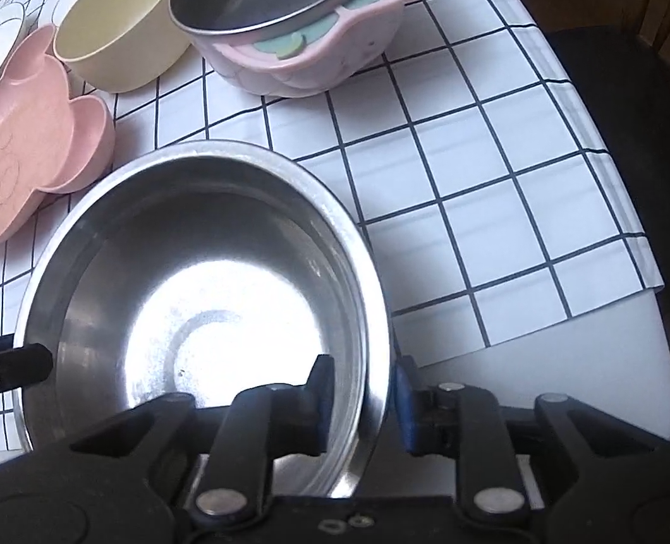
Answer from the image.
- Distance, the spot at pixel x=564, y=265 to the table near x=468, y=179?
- 0.064 metres
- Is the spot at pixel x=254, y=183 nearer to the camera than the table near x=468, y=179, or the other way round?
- the spot at pixel x=254, y=183
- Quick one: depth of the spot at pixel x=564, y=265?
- 0.196 metres
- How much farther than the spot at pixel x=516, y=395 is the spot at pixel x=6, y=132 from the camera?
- 0.160 metres
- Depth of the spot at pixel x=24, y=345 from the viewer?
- 0.183 metres
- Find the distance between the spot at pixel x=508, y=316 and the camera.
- 0.198 metres
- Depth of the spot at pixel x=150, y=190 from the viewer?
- 0.197 metres
